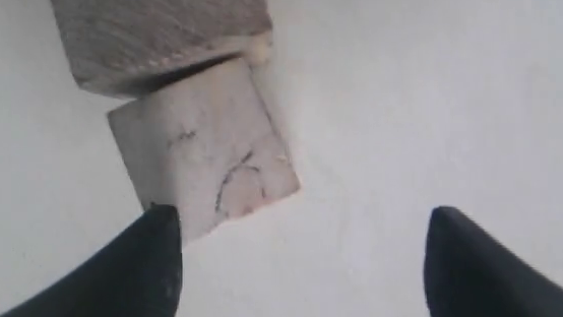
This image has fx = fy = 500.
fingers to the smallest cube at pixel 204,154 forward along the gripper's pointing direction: 1.3 cm
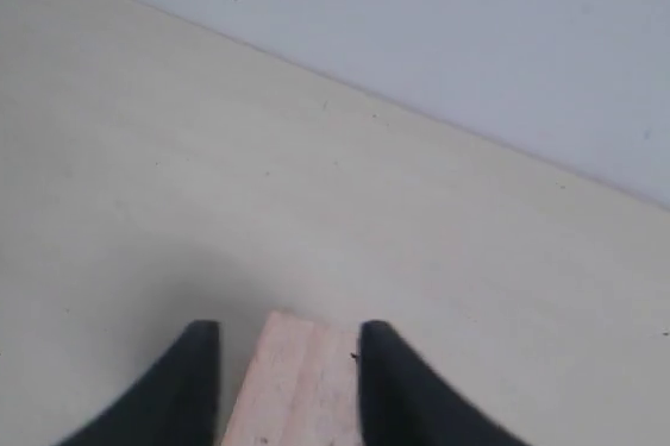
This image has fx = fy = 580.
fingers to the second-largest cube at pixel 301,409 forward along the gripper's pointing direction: 6.6 cm
